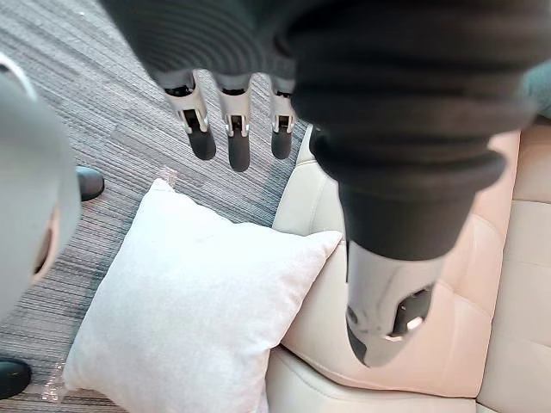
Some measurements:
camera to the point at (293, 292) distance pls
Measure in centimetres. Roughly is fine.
Close to 38 centimetres.
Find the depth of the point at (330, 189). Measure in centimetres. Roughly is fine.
That's 54 centimetres.
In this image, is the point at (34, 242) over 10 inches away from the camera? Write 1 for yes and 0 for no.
0
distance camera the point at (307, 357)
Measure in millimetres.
Roughly 410 millimetres.
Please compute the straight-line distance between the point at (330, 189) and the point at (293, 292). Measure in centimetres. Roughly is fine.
Roughly 24 centimetres in a straight line.
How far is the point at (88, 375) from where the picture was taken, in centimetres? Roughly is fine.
It's roughly 42 centimetres from the lens.
